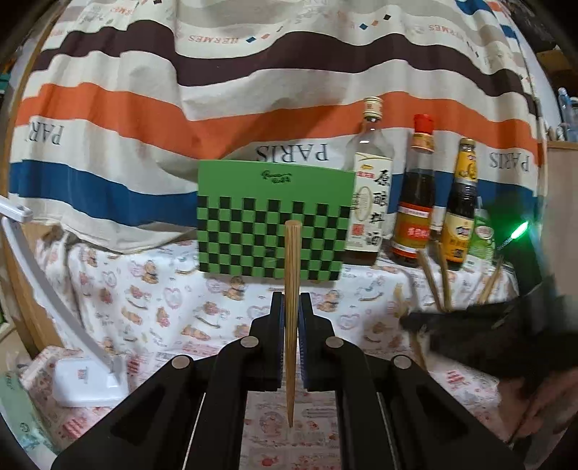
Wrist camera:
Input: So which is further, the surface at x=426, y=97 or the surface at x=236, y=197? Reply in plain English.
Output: The surface at x=426, y=97 is deeper.
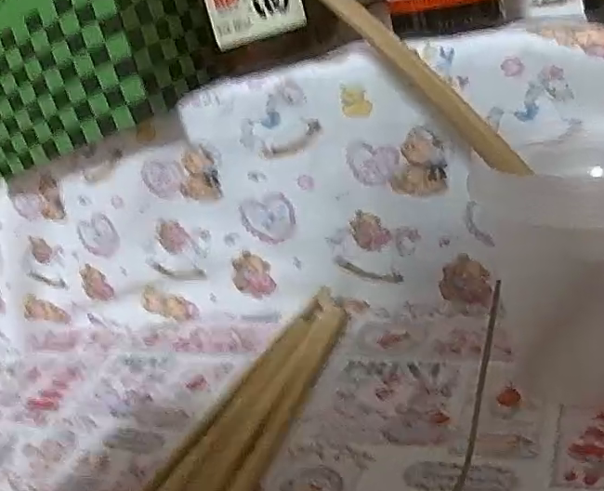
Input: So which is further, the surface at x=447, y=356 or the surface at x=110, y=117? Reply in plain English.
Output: The surface at x=110, y=117 is deeper.
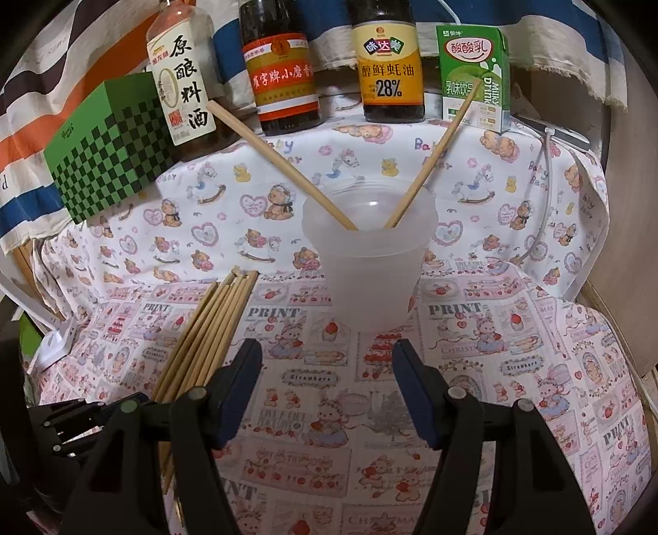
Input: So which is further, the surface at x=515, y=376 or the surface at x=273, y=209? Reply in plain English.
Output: The surface at x=273, y=209 is deeper.
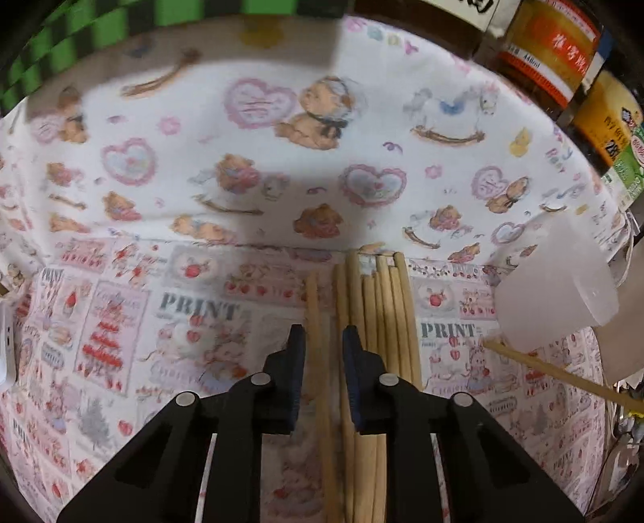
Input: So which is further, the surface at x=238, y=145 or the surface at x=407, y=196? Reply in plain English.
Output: The surface at x=407, y=196 is deeper.
